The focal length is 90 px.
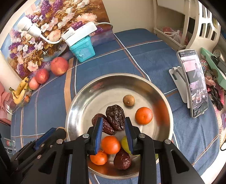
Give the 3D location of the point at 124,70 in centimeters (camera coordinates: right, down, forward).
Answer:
(3.5, -7.8, 23.7)

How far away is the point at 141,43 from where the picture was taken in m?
0.28

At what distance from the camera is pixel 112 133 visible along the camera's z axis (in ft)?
0.54

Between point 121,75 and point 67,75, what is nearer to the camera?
point 121,75

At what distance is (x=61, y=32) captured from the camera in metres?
0.23

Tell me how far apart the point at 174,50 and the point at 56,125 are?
0.49m

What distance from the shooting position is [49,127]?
0.707 feet

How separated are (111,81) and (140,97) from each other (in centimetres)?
7.7

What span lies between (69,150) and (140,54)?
30.1cm

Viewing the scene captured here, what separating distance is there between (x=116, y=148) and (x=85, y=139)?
8.9cm

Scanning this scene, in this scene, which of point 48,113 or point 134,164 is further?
point 48,113

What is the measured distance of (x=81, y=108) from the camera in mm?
206

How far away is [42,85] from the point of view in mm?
314

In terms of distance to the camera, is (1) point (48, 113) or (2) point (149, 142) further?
(1) point (48, 113)

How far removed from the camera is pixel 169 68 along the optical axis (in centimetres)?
21.0

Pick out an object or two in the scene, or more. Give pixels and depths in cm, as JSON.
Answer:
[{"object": "metal bowl", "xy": [113, 75], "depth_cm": 20.1}, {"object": "tangerine", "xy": [111, 144], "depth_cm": 13.7}]

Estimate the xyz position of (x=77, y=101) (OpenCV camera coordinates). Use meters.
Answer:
(-0.085, 0.011, 0.200)

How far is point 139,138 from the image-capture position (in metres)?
0.07
